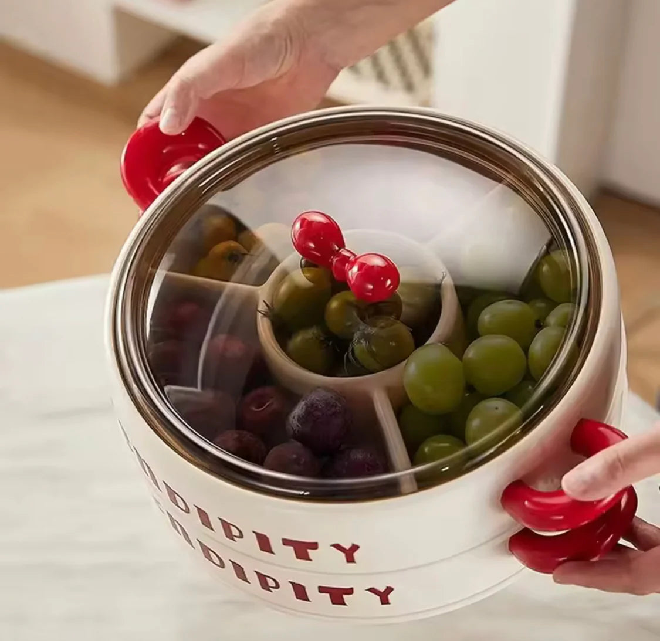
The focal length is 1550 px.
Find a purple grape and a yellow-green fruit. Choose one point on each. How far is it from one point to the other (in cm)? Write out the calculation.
Purple grape: pixel (320, 421), depth ≈ 70.3 cm
Yellow-green fruit: pixel (302, 298), depth ≈ 75.3 cm
Difference across the image ≈ 5.7 cm
Depth difference = 75.3 - 70.3 = 5.0 cm
Total distance = √(difference across the image² + depth difference²) = √(5.7² + 5.0²) = 7.6 cm
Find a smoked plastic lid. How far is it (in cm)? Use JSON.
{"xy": [348, 299], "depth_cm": 74.0}
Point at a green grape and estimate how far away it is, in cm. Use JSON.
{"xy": [434, 380], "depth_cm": 69.9}
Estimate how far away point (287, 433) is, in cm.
71.6
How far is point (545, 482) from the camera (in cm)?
68.2
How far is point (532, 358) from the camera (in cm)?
70.8
